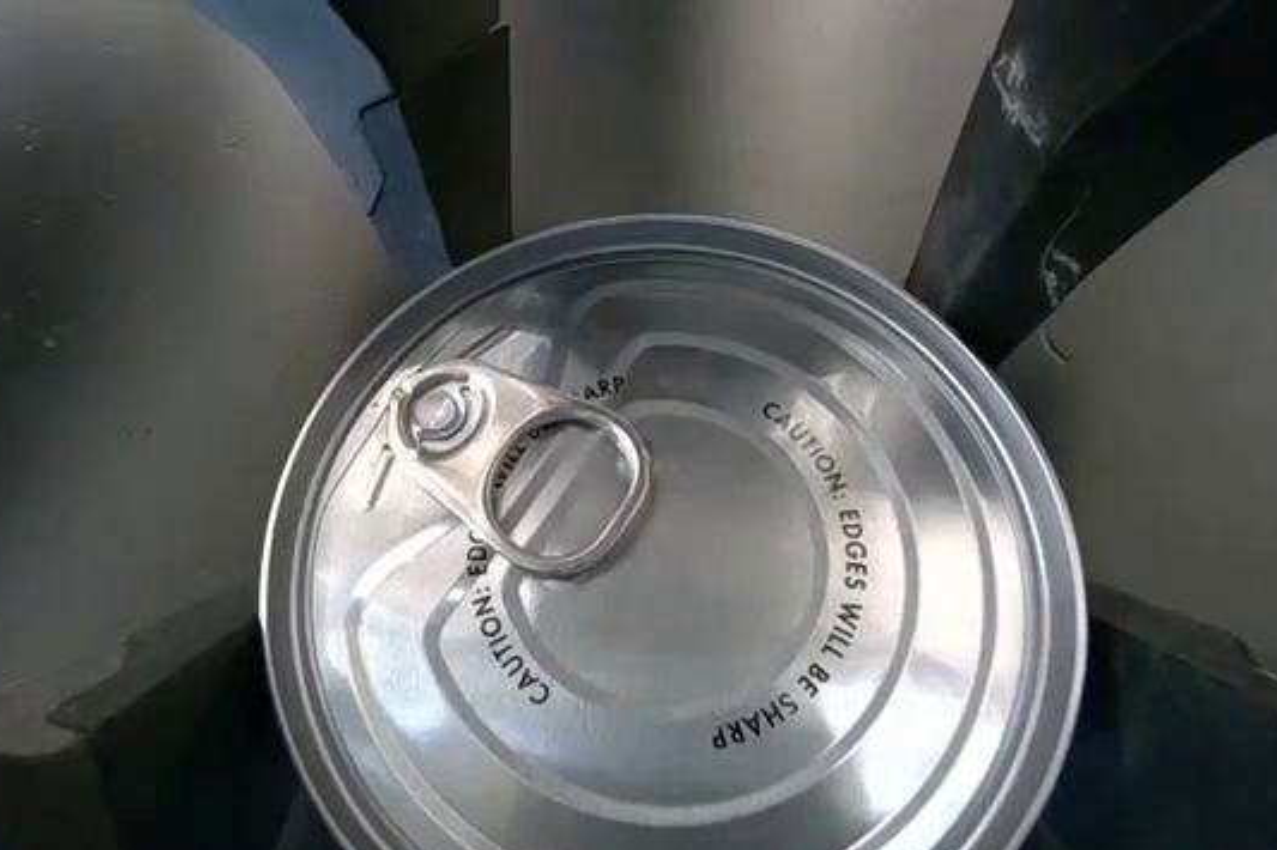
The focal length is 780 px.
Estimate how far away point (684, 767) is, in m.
0.074
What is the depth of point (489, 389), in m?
0.088
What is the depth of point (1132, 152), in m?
0.072
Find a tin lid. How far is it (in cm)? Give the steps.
Pixel: (760, 669)
Edges: (269, 538), (1072, 538)
Apparent size = 1072 - 269 = 803 px
Actual size ≈ 8.3 cm
Depth = focal length * actual size / apparent size = 780 * 8.3 / 803 = 8.1 cm
